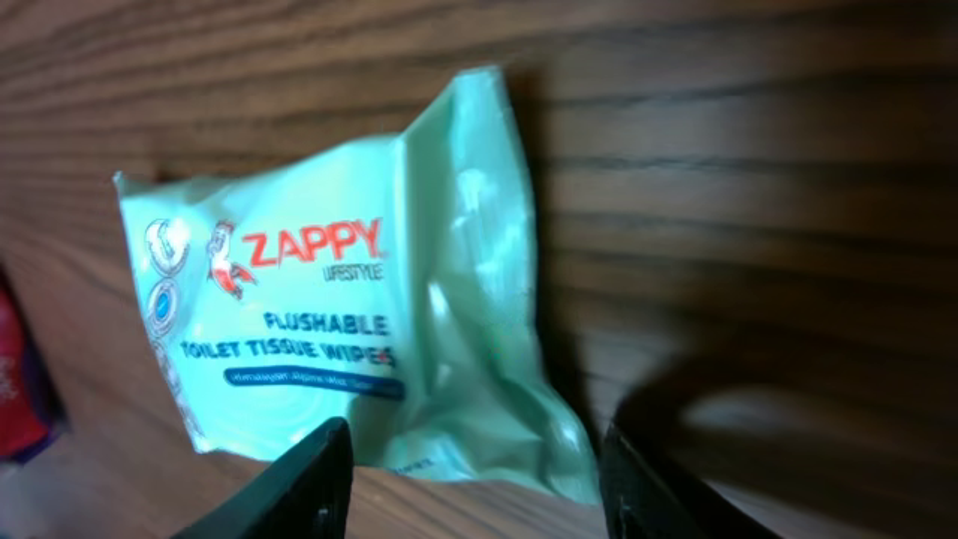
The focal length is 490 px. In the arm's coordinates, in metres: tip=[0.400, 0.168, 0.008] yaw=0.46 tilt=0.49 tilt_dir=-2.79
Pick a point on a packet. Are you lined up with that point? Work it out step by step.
Packet: at (334, 270)
Going straight down, the gripper lands at: (473, 445)
Error right in the image ≈ -0.029 m
Error up in the image ≈ 0.032 m
Image right, in the arm's axes = (cos(yaw), sin(yaw)) = (cos(0.46), sin(0.46)) = (0.896, 0.444)
Image up, in the arm's axes = (-sin(yaw), cos(yaw)) = (-0.444, 0.896)
Move = error right * image right + error up * image up = -0.029 * (0.896, 0.444) + 0.032 * (-0.444, 0.896) = (-0.040, 0.016) m
Target = tip + move = (0.400, 0.168) + (-0.040, 0.016) = (0.360, 0.184) m
Length of the move = sqrt((-0.040)^2 + 0.016^2) = 0.043 m
Lined up (within 0.02 m)? 0.043 >= 0.02, so no
